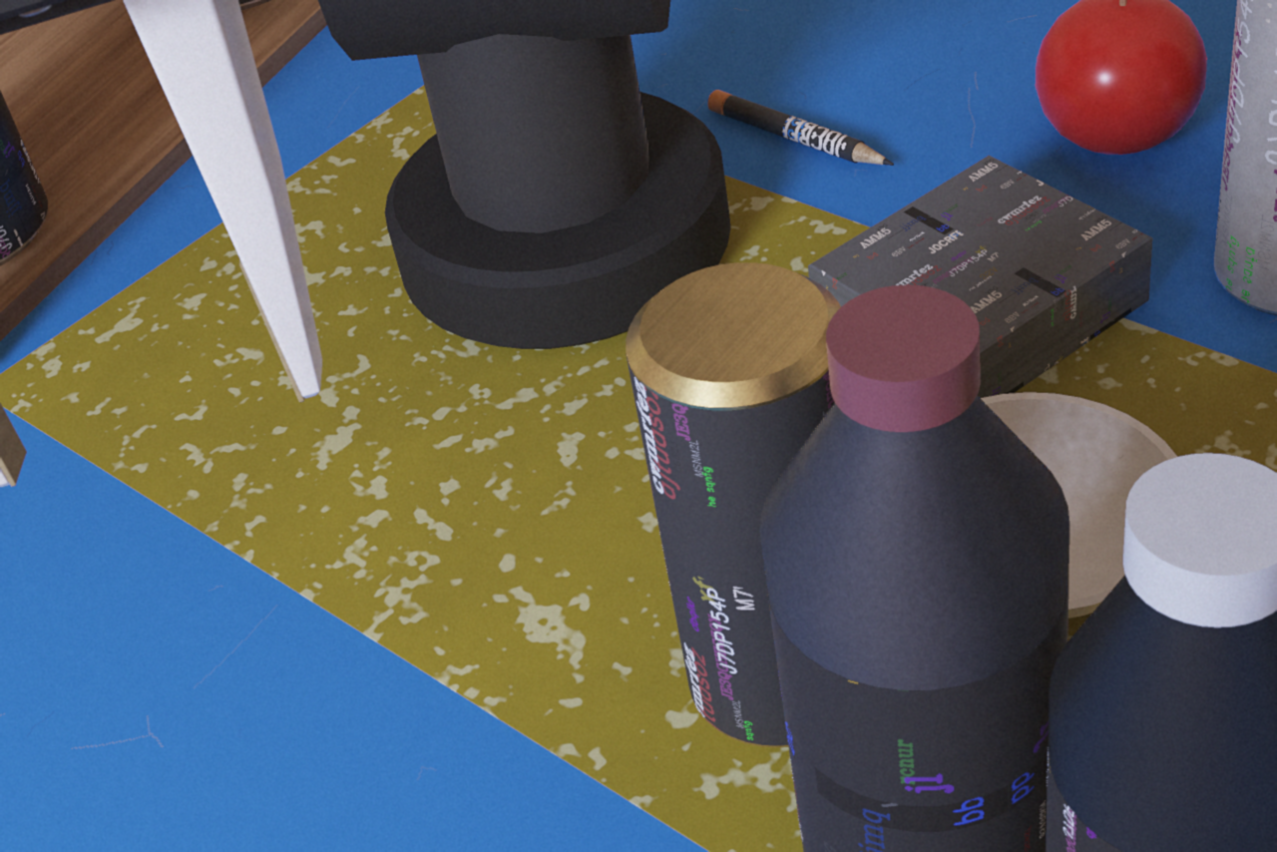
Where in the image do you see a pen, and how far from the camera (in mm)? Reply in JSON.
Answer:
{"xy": [794, 129], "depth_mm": 717}

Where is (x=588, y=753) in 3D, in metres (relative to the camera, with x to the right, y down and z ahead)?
(-0.014, 0.092, 0.509)

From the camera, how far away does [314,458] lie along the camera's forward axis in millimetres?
620

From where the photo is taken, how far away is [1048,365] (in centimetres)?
59.8

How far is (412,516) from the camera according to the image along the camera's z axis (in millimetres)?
592

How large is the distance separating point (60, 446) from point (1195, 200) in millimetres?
420

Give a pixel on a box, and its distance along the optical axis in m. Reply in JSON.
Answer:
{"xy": [1004, 266], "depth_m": 0.599}

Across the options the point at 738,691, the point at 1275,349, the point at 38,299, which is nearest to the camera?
the point at 738,691

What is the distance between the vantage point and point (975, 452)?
14.30 inches

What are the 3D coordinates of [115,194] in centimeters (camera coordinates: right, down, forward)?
(-21.7, -9.6, 74.8)

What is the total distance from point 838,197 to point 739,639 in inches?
10.62

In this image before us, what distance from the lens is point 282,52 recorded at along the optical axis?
824 mm

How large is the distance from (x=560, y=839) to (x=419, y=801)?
4.4cm

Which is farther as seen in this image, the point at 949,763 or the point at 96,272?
the point at 96,272

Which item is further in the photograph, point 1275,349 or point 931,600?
point 1275,349

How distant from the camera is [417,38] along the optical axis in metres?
0.587

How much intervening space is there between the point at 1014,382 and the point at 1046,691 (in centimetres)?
21.0

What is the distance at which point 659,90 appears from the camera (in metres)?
0.767

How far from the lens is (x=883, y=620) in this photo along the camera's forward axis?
368 mm
